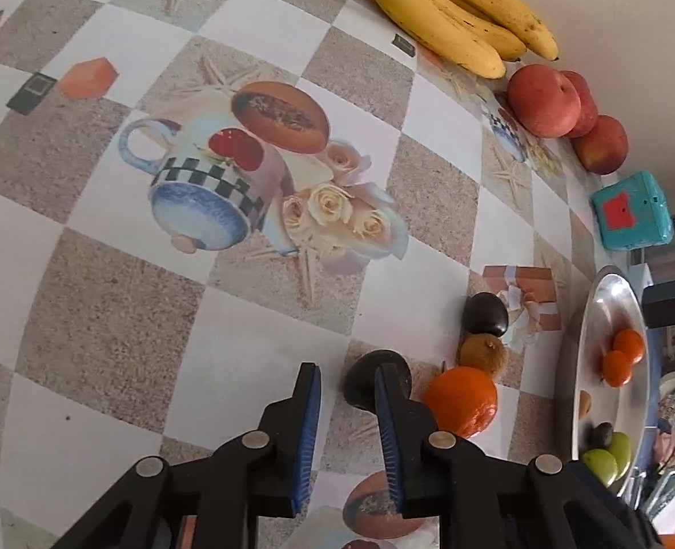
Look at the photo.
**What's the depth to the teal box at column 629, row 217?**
approx. 284 mm

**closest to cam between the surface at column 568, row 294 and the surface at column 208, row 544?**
the surface at column 208, row 544

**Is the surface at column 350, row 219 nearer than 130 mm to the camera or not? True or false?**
false

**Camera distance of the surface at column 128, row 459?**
approx. 102 mm

